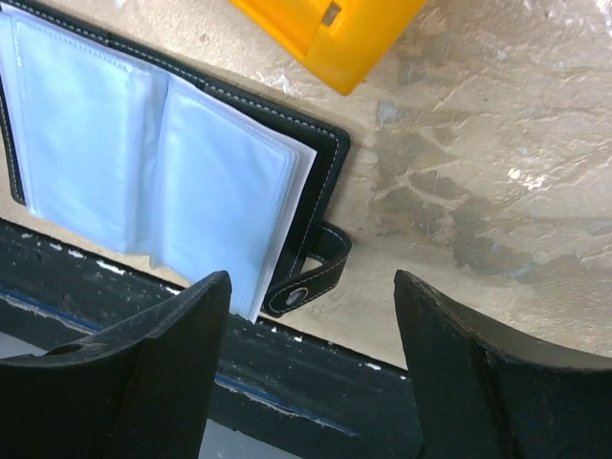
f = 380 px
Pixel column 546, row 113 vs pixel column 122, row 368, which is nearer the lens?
pixel column 122, row 368
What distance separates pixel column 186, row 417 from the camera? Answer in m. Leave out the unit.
0.100
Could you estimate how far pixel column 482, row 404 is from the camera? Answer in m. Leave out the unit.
0.071
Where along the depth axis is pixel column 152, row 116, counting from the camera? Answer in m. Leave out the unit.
0.145
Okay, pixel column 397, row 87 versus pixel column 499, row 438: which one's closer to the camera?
pixel column 499, row 438
